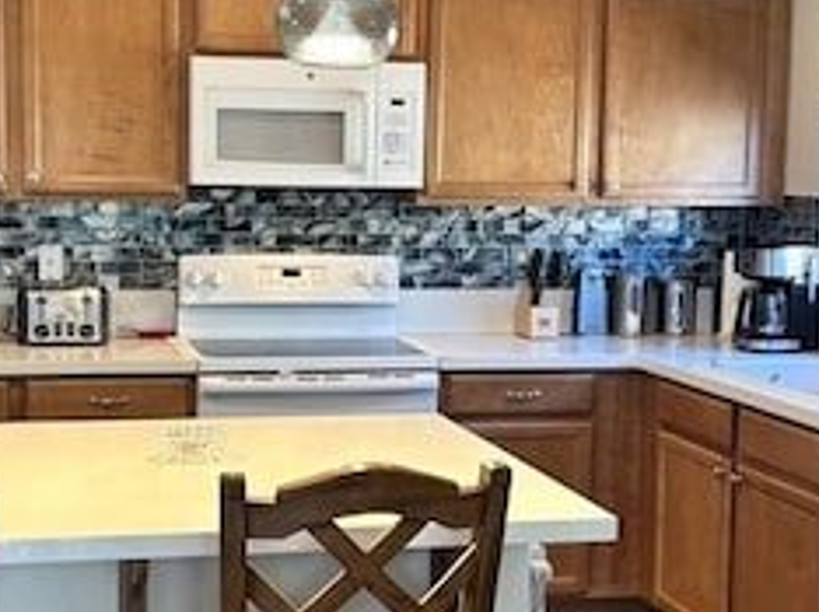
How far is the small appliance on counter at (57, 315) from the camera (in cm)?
479.3
